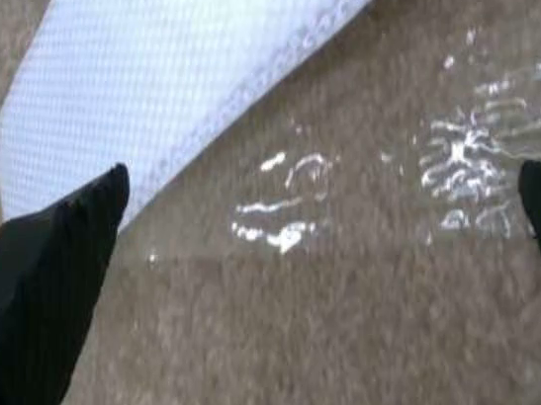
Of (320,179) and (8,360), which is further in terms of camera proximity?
(320,179)

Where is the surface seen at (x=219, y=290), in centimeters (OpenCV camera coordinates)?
(-1.8, 2.3, 16.8)

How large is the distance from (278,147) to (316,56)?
25mm

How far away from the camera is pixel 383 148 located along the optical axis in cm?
13.5

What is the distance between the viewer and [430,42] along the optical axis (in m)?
0.127

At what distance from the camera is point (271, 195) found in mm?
156

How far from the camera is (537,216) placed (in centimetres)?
10.7

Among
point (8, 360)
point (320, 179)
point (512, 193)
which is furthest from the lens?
point (320, 179)

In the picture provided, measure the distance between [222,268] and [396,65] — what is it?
0.077 meters

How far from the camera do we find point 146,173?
17.8 cm

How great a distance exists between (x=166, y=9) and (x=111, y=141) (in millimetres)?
46

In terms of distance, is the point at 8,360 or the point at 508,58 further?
the point at 508,58

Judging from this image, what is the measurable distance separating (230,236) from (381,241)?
54 mm

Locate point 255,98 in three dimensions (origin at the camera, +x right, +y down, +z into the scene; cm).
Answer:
(-0.4, -2.4, 14.9)

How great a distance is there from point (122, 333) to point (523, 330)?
0.480 ft

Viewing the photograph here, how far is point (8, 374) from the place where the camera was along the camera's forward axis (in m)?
0.076

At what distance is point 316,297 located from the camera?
0.147 meters

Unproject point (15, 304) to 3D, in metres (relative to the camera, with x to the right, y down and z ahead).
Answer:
(-0.041, 0.012, 0.079)

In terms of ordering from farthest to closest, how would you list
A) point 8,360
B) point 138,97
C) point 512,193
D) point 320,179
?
point 138,97 > point 320,179 > point 512,193 > point 8,360

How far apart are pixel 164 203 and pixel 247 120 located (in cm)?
4.4

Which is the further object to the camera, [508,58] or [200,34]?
[200,34]

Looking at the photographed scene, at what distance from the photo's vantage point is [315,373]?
0.482 ft

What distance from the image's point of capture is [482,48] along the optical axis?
12.0 cm
